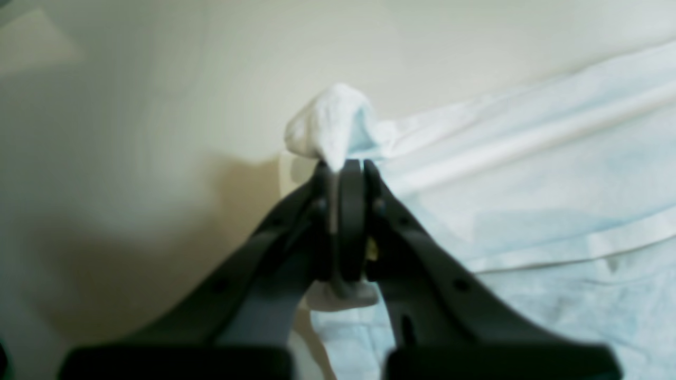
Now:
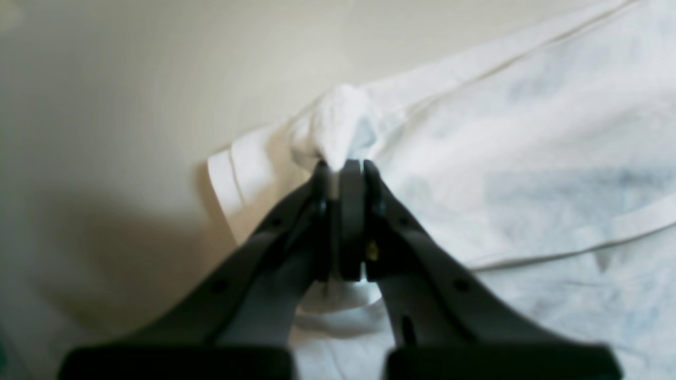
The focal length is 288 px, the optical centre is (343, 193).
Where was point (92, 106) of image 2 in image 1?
[159, 137]
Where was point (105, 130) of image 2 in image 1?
[168, 158]
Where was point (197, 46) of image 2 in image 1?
[260, 98]
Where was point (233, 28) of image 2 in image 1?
[293, 87]
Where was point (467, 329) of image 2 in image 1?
on the gripper
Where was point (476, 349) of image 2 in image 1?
on the gripper
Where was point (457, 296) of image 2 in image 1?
on the gripper
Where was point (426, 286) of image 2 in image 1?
on the gripper
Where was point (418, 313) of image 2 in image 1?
on the gripper
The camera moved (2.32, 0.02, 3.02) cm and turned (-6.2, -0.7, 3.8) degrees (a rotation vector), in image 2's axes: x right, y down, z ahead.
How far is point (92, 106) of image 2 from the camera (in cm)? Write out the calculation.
In image 1: (159, 137)
Lens distortion: small
Without the rotation = (159, 137) rotated by (6.2, 0.7, -3.8) degrees = (155, 117)
Disparity in x = 155 - 92 = 63 px
Pixels from centre = 155 - 343 = -188 px
Depth = (focal length * move right - pixels from centre * move ahead) / disparity = (288 * 2.32 - (-188) * 3.02) / 63 = (668.16 - (-567.76)) / 63 = 1235.92 / 63 = 19.6 cm
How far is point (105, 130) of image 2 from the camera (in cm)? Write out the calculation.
In image 1: (168, 158)
Lens distortion: small
Without the rotation = (168, 158) rotated by (6.2, 0.7, -3.8) degrees = (167, 138)
Disparity in x = 167 - 105 = 62 px
Pixels from centre = 167 - 343 = -176 px
Depth = (focal length * move right - pixels from centre * move ahead) / disparity = (288 * 2.32 - (-176) * 3.02) / 62 = (668.16 - (-531.52)) / 62 = 1199.68 / 62 = 19.3 cm
